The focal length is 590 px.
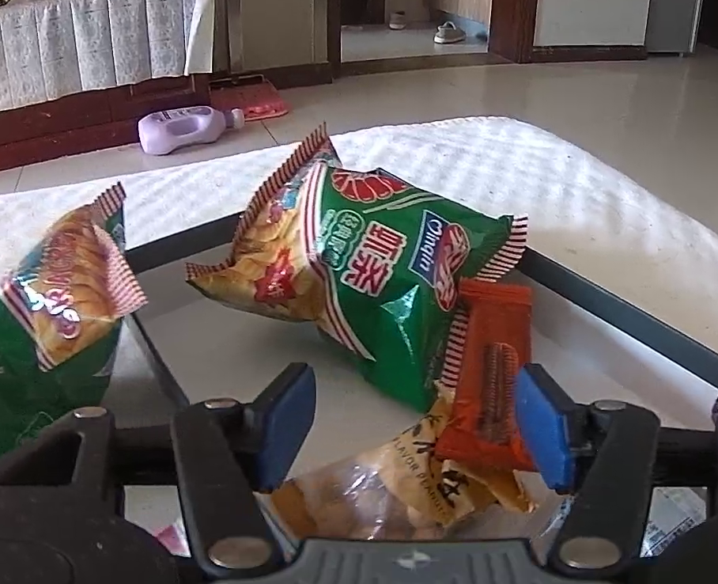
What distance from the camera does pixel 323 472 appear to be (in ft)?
0.652

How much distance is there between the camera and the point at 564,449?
0.343ft

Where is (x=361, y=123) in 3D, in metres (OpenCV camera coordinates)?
(0.004, -0.561, 1.923)

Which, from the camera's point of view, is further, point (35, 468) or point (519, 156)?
point (519, 156)

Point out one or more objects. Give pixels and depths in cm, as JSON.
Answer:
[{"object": "orange bar", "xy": [493, 376], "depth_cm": 19.3}, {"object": "yellow peanut packet", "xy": [410, 494], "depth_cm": 17.2}, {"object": "dark-rimmed tray", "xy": [624, 309], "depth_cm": 24.0}, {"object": "green snack bag", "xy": [371, 257], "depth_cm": 23.3}]

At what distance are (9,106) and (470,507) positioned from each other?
6.141ft

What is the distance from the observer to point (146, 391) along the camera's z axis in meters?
0.263

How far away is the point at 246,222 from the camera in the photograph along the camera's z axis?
10.59 inches

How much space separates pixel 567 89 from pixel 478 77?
394 mm

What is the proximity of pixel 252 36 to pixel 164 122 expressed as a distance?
651 millimetres

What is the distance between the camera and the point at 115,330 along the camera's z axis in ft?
0.624

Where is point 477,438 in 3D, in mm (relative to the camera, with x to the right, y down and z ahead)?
(35, 44, 170)

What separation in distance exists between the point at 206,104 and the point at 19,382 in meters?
1.759

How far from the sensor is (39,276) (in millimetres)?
185

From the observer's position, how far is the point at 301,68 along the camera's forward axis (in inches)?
87.34

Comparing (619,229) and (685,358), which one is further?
(619,229)

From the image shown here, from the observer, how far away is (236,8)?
1998 mm
